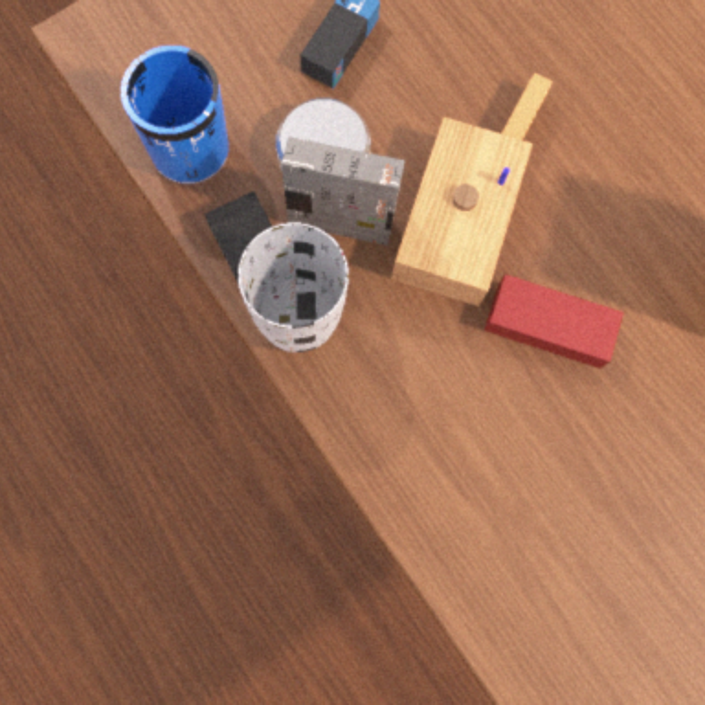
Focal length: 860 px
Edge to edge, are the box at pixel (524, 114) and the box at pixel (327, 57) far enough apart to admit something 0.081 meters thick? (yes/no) yes
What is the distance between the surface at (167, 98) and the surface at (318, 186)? 0.188 meters
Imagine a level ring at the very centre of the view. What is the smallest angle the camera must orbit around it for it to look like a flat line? 77°
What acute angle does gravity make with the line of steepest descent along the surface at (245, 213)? 90°
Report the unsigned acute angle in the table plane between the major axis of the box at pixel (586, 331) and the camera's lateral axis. 19°
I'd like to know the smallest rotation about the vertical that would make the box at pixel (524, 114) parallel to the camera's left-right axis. 62°
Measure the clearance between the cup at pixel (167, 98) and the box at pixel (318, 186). 0.072 meters
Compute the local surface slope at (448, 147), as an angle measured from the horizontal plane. 0°
